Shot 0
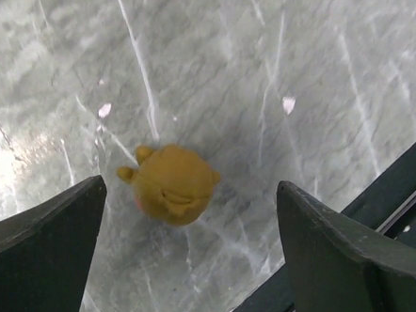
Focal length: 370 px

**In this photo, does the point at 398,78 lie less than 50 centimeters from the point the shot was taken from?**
Yes.

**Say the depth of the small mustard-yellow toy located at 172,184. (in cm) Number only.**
15.5

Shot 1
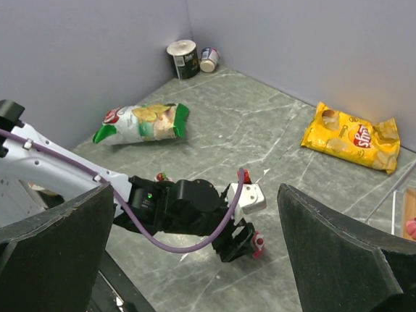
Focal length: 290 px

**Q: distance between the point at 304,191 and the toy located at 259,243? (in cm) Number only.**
20.1

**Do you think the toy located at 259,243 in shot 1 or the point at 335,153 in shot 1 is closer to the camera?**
toy located at 259,243 in shot 1

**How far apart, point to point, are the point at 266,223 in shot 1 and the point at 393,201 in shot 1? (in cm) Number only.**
29.8

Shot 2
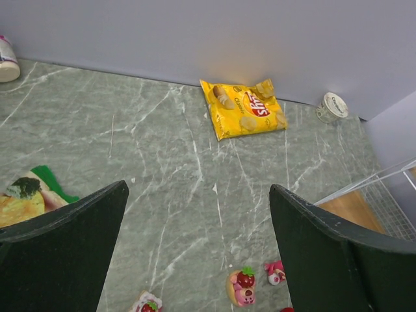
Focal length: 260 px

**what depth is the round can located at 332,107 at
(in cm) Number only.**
78.2

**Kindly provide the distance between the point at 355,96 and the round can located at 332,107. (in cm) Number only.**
11.3

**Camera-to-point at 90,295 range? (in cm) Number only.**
10.5

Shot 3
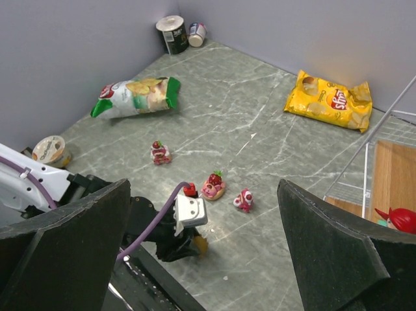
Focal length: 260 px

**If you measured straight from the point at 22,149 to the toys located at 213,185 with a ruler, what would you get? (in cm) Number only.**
62.2

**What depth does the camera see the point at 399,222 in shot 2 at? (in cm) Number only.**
73.6

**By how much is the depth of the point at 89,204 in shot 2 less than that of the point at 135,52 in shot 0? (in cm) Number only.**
9.7

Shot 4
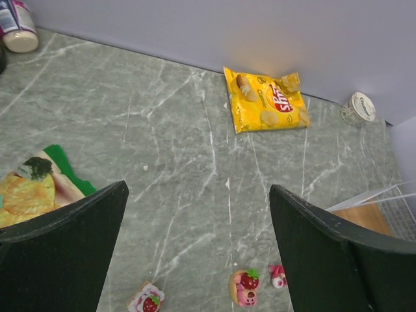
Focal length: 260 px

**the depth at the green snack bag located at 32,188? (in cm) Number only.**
34.2

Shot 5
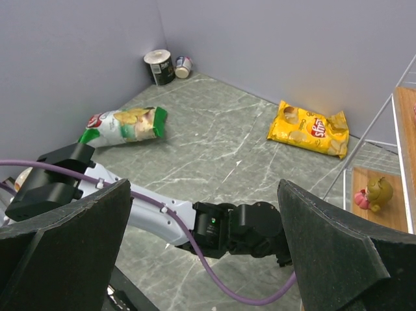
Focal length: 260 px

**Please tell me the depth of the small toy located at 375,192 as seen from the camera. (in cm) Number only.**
35.5

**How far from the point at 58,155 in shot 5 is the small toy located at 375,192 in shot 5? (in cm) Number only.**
44.5

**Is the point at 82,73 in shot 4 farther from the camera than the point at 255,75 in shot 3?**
No.

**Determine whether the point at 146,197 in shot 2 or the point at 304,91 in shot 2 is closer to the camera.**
point at 146,197 in shot 2

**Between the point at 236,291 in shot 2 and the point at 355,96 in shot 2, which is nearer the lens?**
point at 236,291 in shot 2

